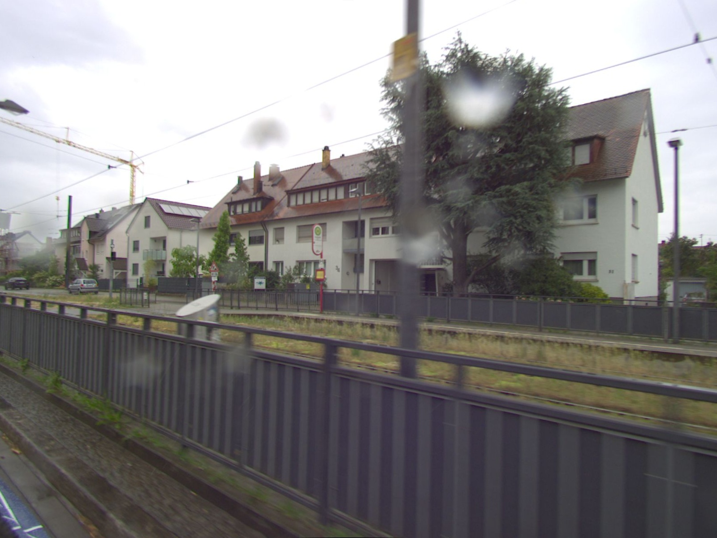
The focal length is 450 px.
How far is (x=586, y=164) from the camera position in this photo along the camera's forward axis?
22586mm

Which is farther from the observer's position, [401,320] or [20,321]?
[401,320]

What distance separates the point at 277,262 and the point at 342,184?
903 cm

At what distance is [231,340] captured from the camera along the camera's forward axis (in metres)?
11.4

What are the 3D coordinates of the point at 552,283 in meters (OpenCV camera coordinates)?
(8.90, 0.64, 20.69)

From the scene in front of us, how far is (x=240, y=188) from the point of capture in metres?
48.1

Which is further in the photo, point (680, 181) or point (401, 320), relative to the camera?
point (401, 320)

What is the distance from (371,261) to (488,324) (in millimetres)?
18101

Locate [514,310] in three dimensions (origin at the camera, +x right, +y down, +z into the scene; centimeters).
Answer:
(442, 115, 1279)

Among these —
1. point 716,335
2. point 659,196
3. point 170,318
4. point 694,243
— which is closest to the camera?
point 716,335

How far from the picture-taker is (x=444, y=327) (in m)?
11.9

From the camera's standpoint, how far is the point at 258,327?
1436 cm

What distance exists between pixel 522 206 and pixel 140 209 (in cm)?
5925

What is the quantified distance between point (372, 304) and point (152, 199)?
154 ft

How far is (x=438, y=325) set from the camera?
12689 millimetres

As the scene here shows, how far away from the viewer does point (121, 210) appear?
2656 inches

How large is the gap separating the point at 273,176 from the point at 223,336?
35.3m

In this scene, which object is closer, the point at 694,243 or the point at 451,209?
the point at 451,209

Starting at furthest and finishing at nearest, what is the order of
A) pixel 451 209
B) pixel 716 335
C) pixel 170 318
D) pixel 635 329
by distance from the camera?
pixel 451 209
pixel 170 318
pixel 635 329
pixel 716 335

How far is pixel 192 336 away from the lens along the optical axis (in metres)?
11.9

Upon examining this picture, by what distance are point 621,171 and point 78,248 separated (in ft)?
225

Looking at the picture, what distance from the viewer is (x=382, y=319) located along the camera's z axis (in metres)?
14.5

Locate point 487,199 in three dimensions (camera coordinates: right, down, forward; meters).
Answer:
(5.33, -2.80, 18.61)
